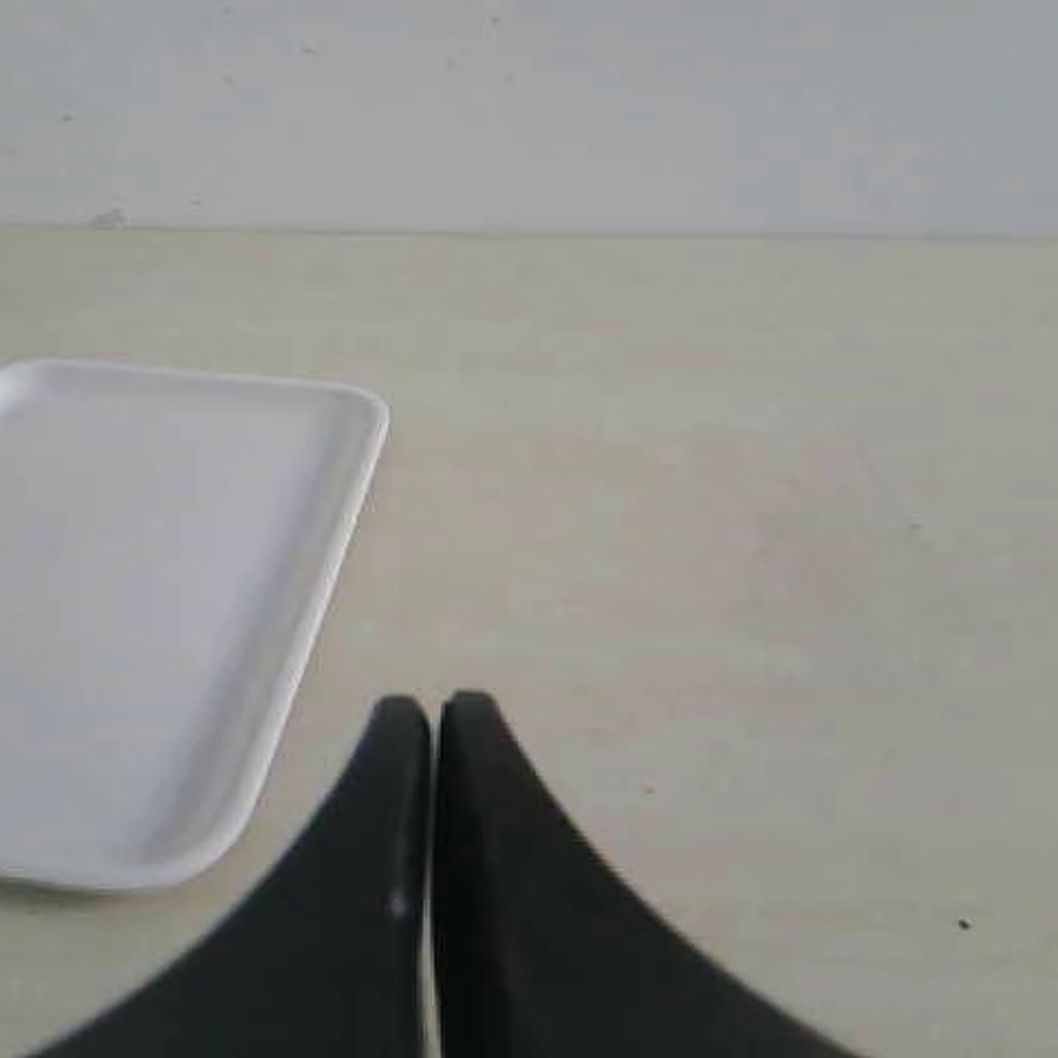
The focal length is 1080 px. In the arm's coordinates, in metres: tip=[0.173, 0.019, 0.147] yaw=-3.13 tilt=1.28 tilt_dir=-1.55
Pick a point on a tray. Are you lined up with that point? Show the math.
Tray: at (31, 616)
Where the gripper would land if lowered straight down: below the picture
Gap right in the picture ≈ -0.147 m
Gap up in the picture ≈ 0.200 m
Picture right, in the arm's axes = (cos(yaw), sin(yaw)) = (cos(-3.13), sin(-3.13)) = (-1.000, -0.012)
Picture up, in the arm's axes = (-sin(yaw), cos(yaw)) = (0.012, -1.000)
Move = gap right × picture right + gap up × picture up = -0.147 × (-1.000, -0.012) + 0.200 × (0.012, -1.000) = (0.149, -0.198) m
New position = tip + move = (0.173, 0.019) + (0.149, -0.198) = (0.322, -0.179) m
Length of the move = √(0.149² + (-0.198)²) = 0.248 m
Lined up (within 0.02 m)? 0.248 ≥ 0.02, so no
